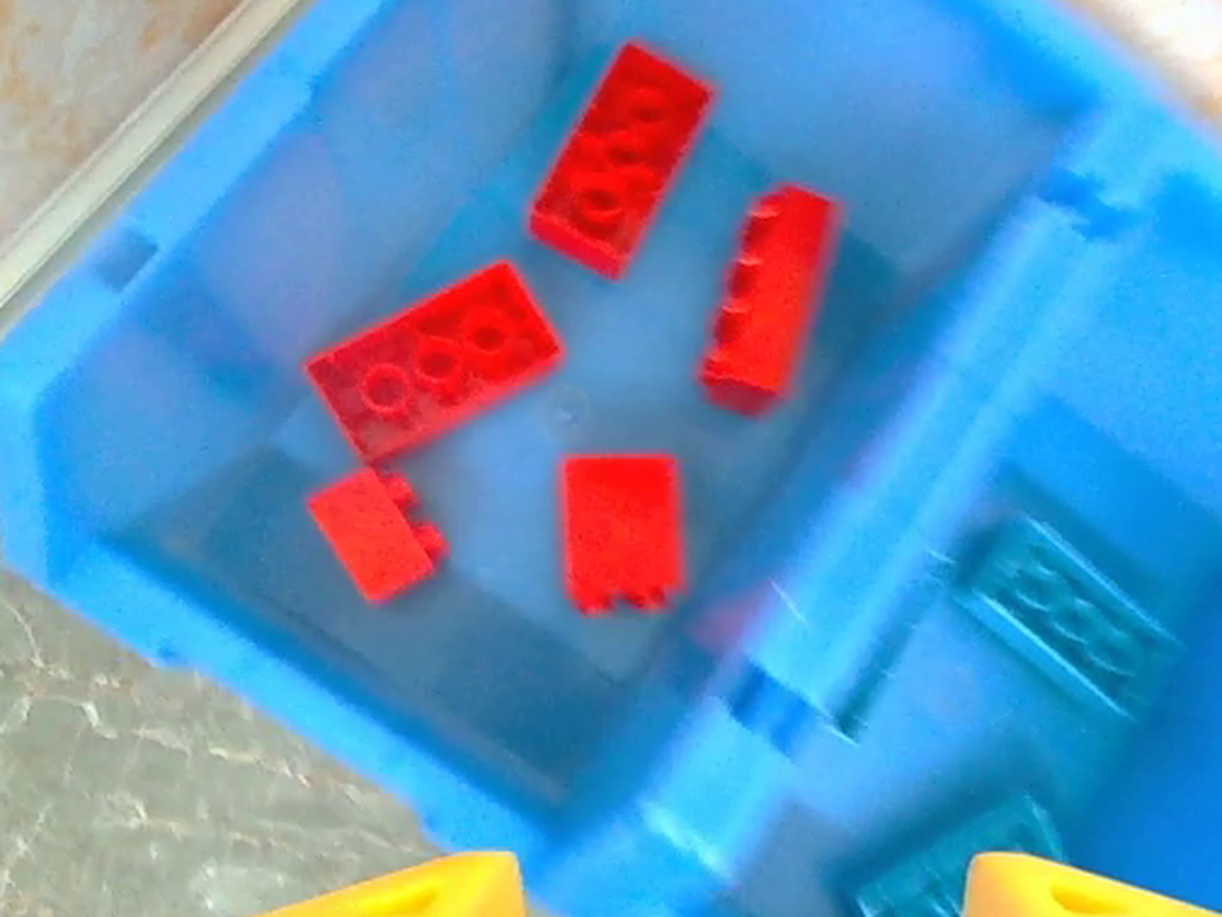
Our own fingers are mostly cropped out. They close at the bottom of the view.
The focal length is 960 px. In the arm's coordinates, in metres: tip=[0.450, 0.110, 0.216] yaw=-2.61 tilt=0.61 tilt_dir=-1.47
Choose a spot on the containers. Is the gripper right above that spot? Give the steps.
Containers: at (1058, 178)
Where the gripper would land: (564, 727)
Offset right in the picture ≈ 0.101 m
Offset up in the picture ≈ 0.128 m
Picture right, in the arm's axes = (cos(yaw), sin(yaw)) = (cos(-2.61), sin(-2.61)) = (-0.862, -0.507)
Picture up, in the arm's axes = (-sin(yaw), cos(yaw)) = (0.507, -0.862)
Move = offset right × picture right + offset up × picture up = 0.101 × (-0.862, -0.507) + 0.128 × (0.507, -0.862) = (-0.022, -0.162) m
Target = tip + move = (0.450, 0.110) + (-0.022, -0.162) = (0.428, -0.052) m
Length of the move = √((-0.022)² + (-0.162)²) = 0.163 m
Lined up (within 0.02 m)? 0.163 ≥ 0.02, so no
